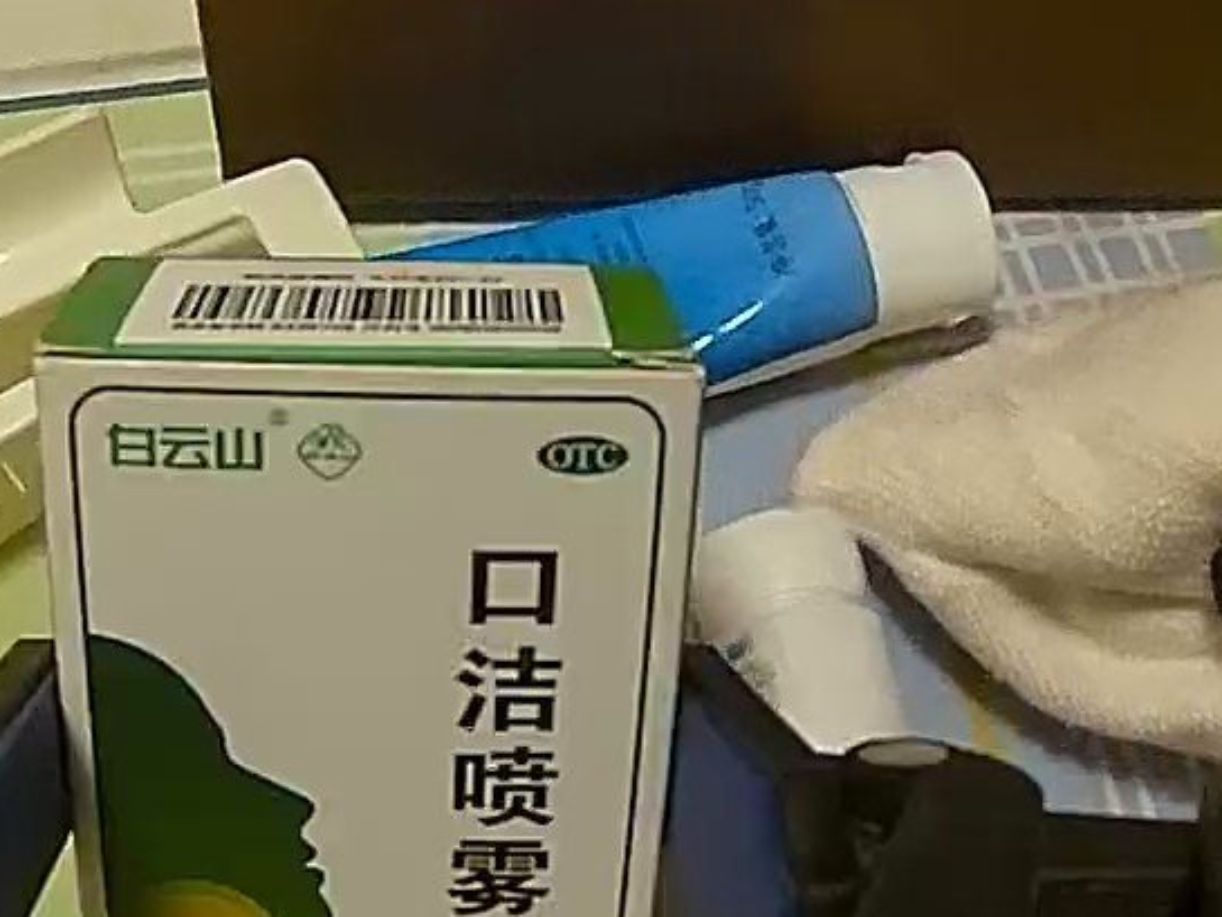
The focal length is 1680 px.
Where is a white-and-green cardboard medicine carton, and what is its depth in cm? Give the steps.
Location: (371, 521)
Edge pixels: (62, 691), (674, 705)
Span in the image = sqrt((674 - 62)^2 + (705 - 691)^2) = 612 px
Physical span: about 5.0 cm
Depth = focal length * physical span / span in the image = 1680 * 5.0 / 612 = 13.7 cm
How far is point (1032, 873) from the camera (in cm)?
8.5
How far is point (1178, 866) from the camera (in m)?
0.088
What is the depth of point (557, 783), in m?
0.135
